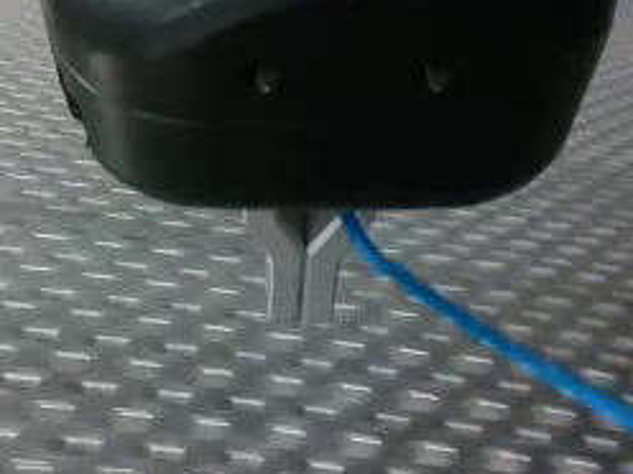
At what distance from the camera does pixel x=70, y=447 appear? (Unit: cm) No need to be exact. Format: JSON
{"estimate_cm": 18}
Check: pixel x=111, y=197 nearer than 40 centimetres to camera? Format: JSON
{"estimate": true}
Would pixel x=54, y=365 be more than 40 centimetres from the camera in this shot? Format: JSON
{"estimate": false}
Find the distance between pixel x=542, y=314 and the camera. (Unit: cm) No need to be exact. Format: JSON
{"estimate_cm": 28}
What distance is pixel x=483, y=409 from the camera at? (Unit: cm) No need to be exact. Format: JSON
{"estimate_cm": 23}
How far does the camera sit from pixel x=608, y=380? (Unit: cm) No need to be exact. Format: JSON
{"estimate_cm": 25}
